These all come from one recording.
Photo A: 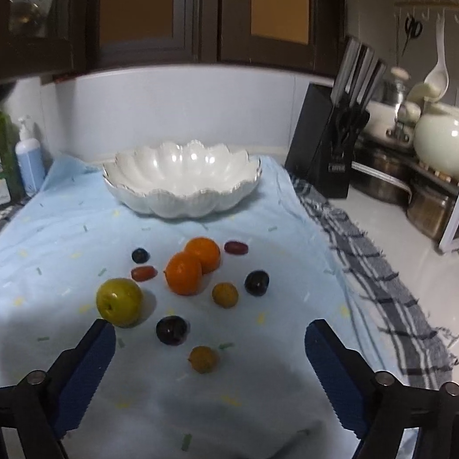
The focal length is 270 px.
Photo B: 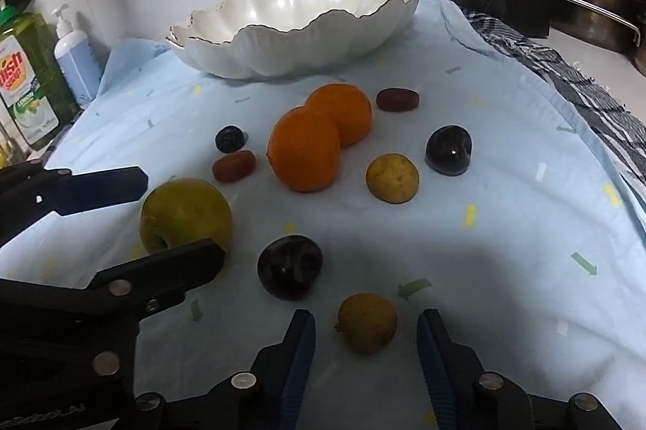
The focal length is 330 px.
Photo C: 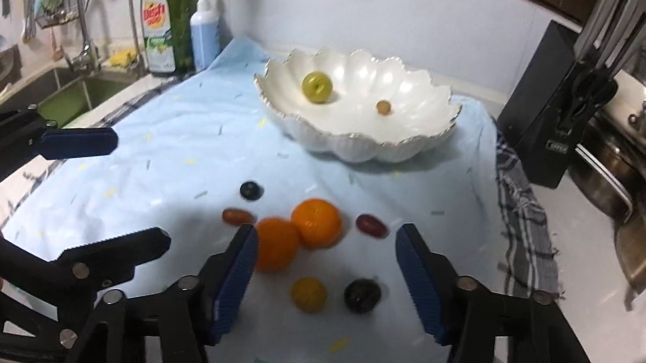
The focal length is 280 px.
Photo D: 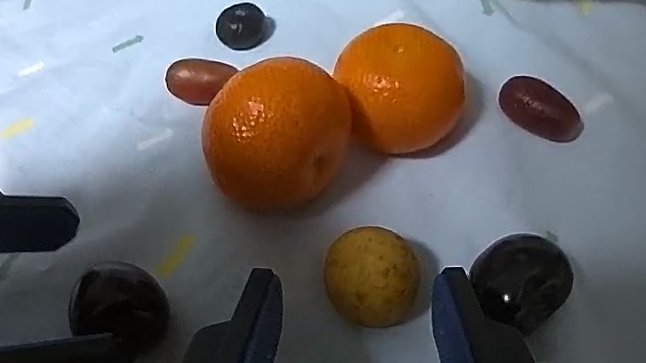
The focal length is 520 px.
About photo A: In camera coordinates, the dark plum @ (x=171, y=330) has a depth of 9.3 inches.
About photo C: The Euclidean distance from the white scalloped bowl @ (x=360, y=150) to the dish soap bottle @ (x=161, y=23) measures 18.4 inches.
